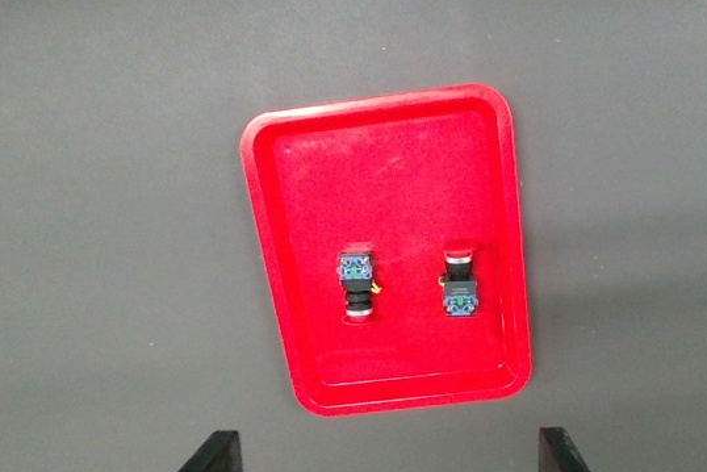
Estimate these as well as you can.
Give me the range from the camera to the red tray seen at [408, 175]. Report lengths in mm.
The red tray seen at [408, 175] sits about 529 millimetres away.
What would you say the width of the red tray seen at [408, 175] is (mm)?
The red tray seen at [408, 175]: about 268 millimetres.
